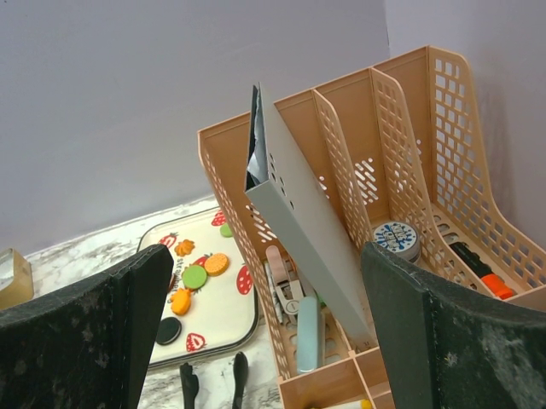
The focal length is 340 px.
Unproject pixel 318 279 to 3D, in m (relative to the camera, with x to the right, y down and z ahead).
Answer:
(0.038, 0.064, 0.297)

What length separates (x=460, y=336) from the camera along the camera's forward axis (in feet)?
0.220

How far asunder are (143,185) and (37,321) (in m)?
0.802

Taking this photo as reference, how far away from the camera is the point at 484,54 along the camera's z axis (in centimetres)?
40.9

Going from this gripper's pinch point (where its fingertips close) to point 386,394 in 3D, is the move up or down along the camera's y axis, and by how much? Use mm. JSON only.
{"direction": "down", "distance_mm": 159}

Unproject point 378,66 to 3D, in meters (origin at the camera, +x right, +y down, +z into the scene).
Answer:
(0.135, -0.185, 0.438)

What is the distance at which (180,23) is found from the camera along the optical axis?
0.621m

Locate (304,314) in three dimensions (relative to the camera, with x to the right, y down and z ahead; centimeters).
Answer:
(3.7, 14.2, 44.0)

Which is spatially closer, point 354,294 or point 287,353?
point 354,294

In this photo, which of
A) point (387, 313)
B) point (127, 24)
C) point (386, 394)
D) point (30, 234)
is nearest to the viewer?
point (387, 313)

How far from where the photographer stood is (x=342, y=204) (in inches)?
21.07

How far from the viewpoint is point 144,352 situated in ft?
0.396

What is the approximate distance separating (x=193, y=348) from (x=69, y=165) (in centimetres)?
53.7

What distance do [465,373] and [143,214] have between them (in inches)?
34.96

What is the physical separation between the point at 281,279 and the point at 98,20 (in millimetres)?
569

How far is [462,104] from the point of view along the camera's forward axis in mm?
408

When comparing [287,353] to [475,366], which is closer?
[475,366]

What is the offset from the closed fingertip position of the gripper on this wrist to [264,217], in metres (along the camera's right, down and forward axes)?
(-0.002, -0.012, 0.099)

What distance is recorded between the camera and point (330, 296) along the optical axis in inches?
12.36

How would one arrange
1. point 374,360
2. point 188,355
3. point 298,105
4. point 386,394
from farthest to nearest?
1. point 188,355
2. point 298,105
3. point 374,360
4. point 386,394

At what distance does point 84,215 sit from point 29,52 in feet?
1.273

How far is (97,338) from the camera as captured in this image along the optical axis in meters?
0.091

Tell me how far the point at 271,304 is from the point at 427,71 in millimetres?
392

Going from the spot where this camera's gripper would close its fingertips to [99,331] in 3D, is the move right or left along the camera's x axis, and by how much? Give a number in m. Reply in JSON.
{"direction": "left", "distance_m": 0.043}

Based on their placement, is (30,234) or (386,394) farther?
(30,234)

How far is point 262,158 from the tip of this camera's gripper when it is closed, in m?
0.136

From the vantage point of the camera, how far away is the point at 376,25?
0.660 meters
